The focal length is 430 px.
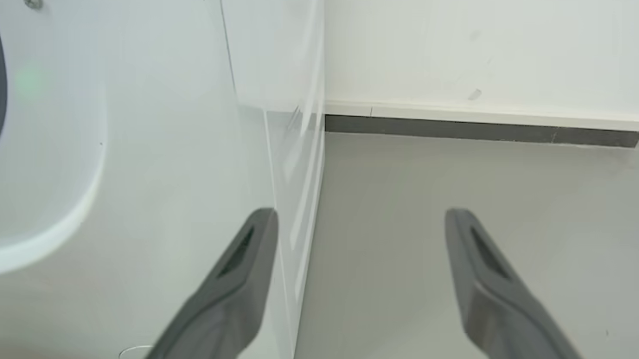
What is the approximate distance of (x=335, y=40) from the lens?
0.82 metres

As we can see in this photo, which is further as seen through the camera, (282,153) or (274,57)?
(282,153)

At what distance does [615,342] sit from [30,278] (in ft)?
2.25

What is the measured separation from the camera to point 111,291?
365 millimetres

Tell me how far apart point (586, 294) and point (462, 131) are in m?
0.42

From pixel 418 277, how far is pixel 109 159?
494 millimetres

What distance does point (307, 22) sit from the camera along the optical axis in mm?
519

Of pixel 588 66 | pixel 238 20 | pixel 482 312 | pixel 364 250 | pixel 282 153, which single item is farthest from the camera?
pixel 588 66

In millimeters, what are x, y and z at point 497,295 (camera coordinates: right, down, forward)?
(35, 23, 80)

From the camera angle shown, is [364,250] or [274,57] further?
[364,250]

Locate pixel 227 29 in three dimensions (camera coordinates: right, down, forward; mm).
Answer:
(-44, -73, 215)

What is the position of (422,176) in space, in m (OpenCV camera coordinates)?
(0.203, -0.008, 0.829)

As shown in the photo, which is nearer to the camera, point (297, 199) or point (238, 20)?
point (238, 20)

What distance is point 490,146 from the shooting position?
0.90 meters

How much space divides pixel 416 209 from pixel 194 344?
2.331 ft

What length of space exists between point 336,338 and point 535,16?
25.40 inches

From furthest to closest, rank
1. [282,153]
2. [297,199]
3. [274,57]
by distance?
[297,199] → [282,153] → [274,57]

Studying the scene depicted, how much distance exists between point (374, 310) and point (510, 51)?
1.782 feet

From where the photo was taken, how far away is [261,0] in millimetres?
272

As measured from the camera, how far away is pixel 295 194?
1.531 feet

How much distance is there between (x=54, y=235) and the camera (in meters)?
0.34

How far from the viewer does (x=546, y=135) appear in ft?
2.88

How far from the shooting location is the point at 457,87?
846 millimetres
